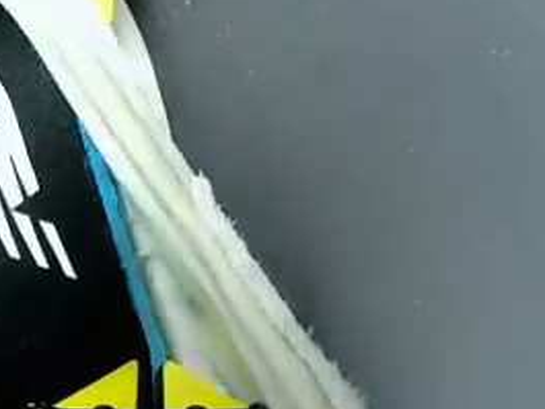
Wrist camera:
<question>Tell me the distance from the camera to the spot at (328, 120). Use inches.</question>
<answer>Approximately 5.3 inches</answer>
<question>Can you tell how far the spot at (422, 354) is from the camera? Use inches.</question>
<answer>Approximately 5.8 inches</answer>
<question>The spot at (412, 358) and the spot at (348, 50): distance? Use inches.</question>
<answer>Approximately 4.2 inches</answer>
